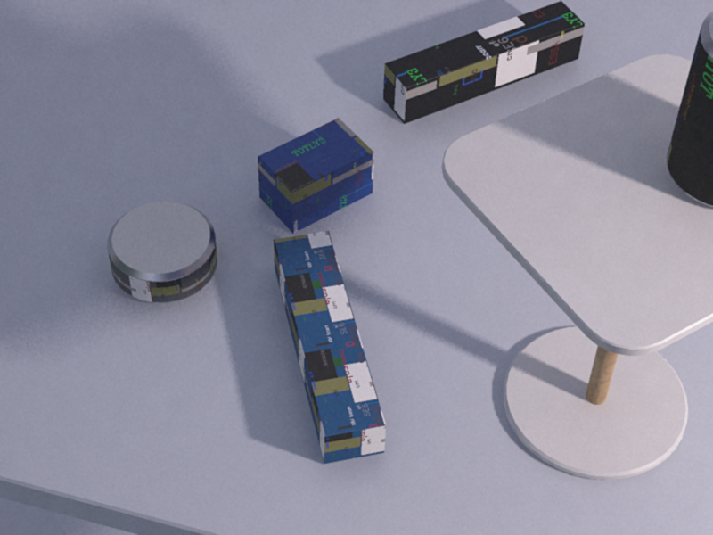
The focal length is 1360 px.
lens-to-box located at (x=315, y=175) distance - 1.100 m
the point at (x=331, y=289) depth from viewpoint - 1.040 m
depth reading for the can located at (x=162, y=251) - 1.063 m
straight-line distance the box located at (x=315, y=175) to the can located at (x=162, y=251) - 0.139 m
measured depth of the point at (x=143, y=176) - 1.166 m
